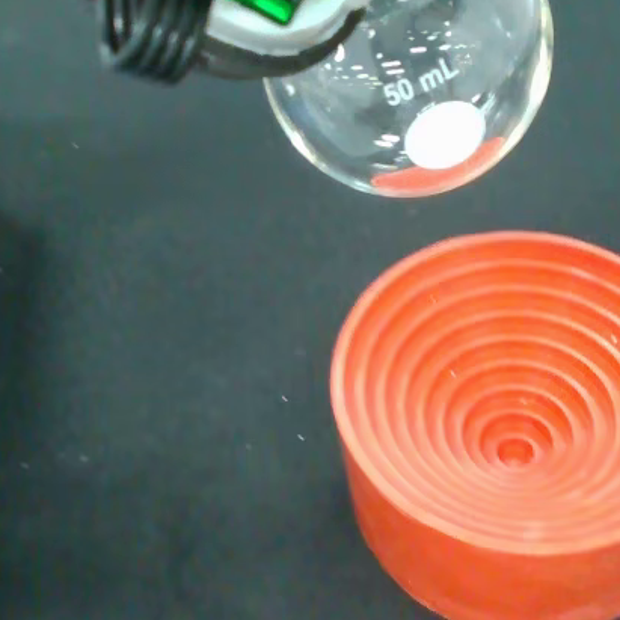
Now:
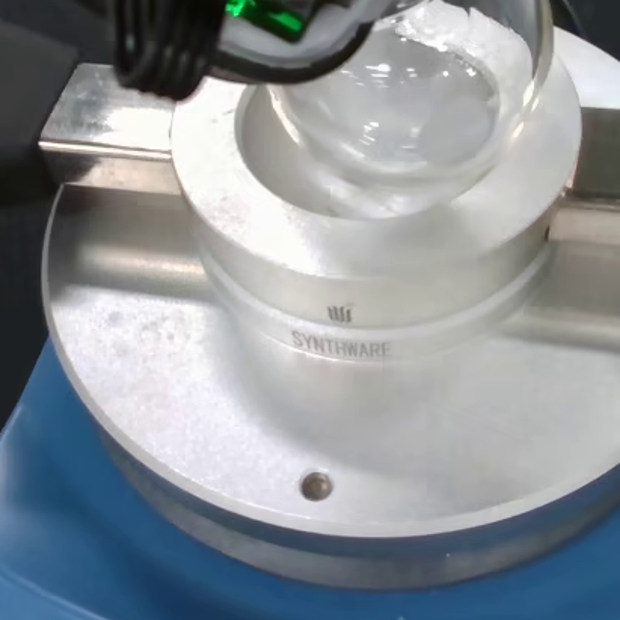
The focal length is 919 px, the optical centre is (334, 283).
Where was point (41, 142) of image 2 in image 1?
out of view
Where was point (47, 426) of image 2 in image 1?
out of view
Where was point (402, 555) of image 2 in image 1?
out of view
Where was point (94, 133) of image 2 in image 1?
out of view
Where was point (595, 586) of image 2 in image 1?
out of view
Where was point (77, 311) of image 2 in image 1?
out of view
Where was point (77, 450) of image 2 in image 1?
out of view
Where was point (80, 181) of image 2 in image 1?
out of view
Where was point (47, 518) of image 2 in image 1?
out of view
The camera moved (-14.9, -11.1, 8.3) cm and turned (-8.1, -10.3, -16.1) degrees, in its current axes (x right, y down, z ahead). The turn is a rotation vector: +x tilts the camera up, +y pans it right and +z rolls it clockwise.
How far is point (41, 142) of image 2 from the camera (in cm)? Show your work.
Match in image 1: out of view, so can't triangulate
Estimated depth ≈ 18.7 cm
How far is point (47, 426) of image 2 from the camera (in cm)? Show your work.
Match in image 1: out of view, so can't triangulate
Estimated depth ≈ 21.2 cm
